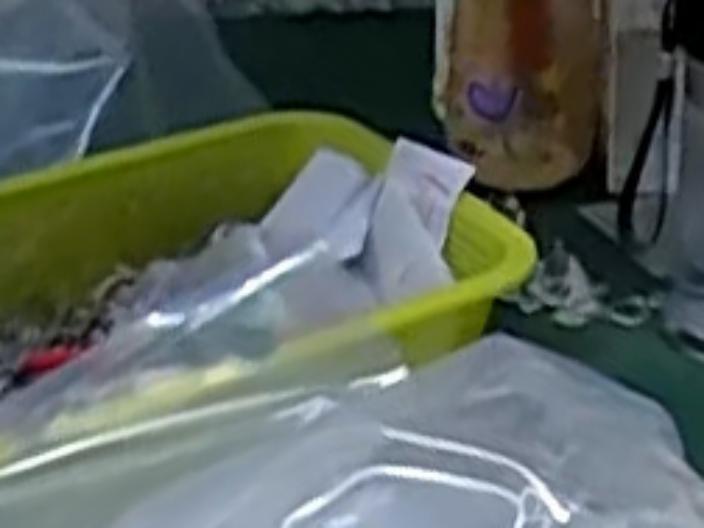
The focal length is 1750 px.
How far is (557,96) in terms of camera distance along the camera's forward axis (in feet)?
2.937

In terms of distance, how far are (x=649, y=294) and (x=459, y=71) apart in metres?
0.159

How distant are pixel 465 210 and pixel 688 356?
12.5 centimetres

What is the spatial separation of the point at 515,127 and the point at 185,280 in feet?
0.761

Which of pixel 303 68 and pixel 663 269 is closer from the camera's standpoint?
pixel 663 269

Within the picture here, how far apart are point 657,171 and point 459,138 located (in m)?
0.142

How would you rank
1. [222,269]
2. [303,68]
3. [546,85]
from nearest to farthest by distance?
[222,269] < [546,85] < [303,68]

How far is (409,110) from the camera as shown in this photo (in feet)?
3.704

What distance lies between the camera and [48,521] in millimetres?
467

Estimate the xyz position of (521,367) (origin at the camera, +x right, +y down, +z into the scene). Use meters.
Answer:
(0.040, 0.024, 0.412)

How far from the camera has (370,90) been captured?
3.727ft

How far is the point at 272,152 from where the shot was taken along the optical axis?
2.607ft

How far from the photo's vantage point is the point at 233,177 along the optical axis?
0.800m

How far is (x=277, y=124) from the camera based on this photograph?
30.82 inches

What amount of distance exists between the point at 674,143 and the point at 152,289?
23.8cm

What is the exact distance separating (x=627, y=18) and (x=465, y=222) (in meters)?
0.215

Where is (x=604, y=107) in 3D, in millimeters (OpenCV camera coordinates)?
(134, -83, 918)

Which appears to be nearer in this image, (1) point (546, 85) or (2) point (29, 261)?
(2) point (29, 261)

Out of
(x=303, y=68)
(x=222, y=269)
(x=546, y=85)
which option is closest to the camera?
(x=222, y=269)

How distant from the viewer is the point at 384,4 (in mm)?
1119

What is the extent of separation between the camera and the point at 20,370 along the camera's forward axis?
735 mm

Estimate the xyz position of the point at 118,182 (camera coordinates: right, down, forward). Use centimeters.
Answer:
(-10.3, -3.6, 79.0)
